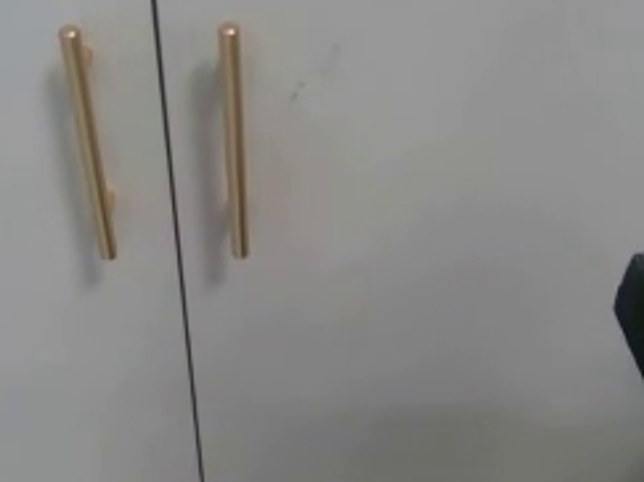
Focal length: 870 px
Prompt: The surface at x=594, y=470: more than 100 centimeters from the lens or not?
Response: nope

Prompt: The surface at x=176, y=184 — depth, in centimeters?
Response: 50.1 centimeters

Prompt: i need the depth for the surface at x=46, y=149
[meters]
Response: 0.479 meters

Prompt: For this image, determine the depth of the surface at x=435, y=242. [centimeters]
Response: 55.2 centimeters

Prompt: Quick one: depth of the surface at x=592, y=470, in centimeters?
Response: 72.3 centimeters

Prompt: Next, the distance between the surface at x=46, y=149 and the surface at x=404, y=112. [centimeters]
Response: 20.0 centimeters

